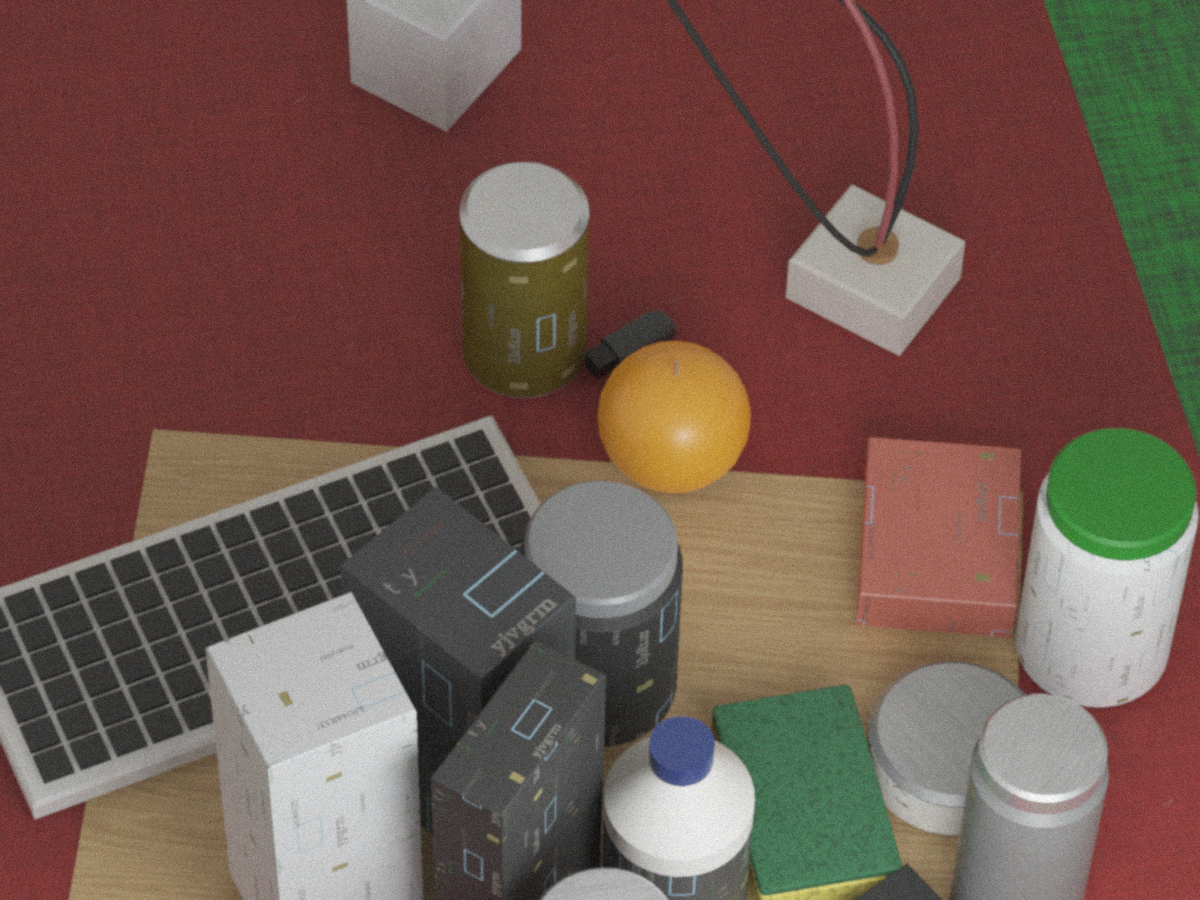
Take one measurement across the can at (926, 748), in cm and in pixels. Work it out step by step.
Real span ≈ 8.5 cm
Opposite edges: (895, 815), (967, 663)
Apparent span = √((967 − 895)² + (815 − 663)²) = 168 px
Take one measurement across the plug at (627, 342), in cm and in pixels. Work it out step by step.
Real span ≈ 5.3 cm
Opposite edges: (585, 364), (671, 320)
Apparent span = √((671 − 585)² + (364 − 320)²) = 97 px
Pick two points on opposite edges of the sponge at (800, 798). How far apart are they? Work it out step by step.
Real span ≈ 6.3 cm
Opposite edges: (754, 809), (878, 781)
Apparent span = √((878 − 754)² + (809 − 781)²) = 127 px
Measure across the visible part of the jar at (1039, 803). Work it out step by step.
Real span ≈ 6.1 cm
Opposite edges: (966, 792), (1100, 813)
Apparent span = √((1100 − 966)² + (813 − 792)²) = 136 px
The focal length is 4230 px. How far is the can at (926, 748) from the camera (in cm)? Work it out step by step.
Depth = focal length × real span ÷ apparent span = 4230 × 8.5 ÷ 168 = 214.0 cm
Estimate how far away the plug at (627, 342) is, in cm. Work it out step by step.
Depth = focal length × real span ÷ apparent span = 4230 × 5.3 ÷ 97 = 231.1 cm
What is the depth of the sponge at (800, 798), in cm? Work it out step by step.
Depth = focal length × real span ÷ apparent span = 4230 × 6.3 ÷ 127 = 209.8 cm
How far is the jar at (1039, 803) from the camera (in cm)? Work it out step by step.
Depth = focal length × real span ÷ apparent span = 4230 × 6.1 ÷ 136 = 189.7 cm
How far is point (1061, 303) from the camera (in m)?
2.277
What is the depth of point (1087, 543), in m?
2.016
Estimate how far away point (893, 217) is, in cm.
223.5
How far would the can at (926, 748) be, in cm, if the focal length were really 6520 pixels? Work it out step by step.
Depth = focal length × real span ÷ apparent span = 6520 × 8.5 ÷ 168 = 329.9 cm
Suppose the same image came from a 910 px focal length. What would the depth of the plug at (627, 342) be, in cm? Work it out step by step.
Depth = focal length × real span ÷ apparent span = 910 × 5.3 ÷ 97 = 49.7 cm
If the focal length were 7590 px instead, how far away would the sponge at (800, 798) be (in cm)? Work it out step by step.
Depth = focal length × real span ÷ apparent span = 7590 × 6.3 ÷ 127 = 376.5 cm
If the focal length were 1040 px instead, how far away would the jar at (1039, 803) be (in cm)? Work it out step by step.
Depth = focal length × real span ÷ apparent span = 1040 × 6.1 ÷ 136 = 46.6 cm
